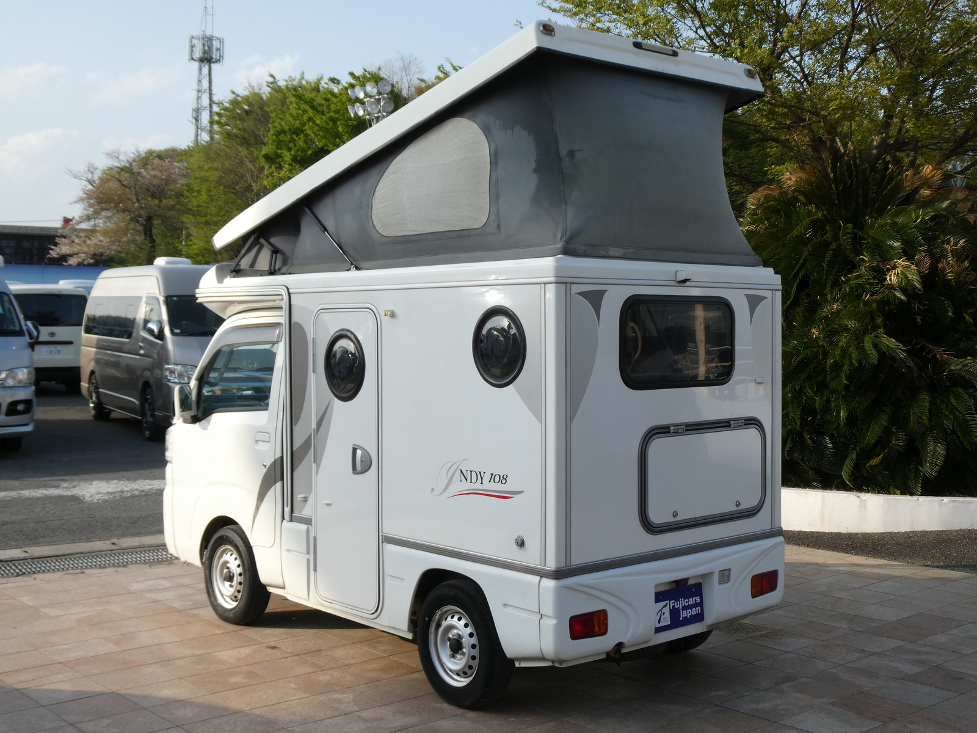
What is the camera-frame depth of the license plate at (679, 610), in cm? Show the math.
Edges: (700, 582), (655, 632)
Real span across the view ≈ 28.2 cm
Span in pixels = √((700 − 655)² + (632 − 582)²) = 67 px
Focal length ≈ 1240 px
Depth = focal length × real span / span in pixels = 1240 × 28.2 / 67 = 521.9 cm
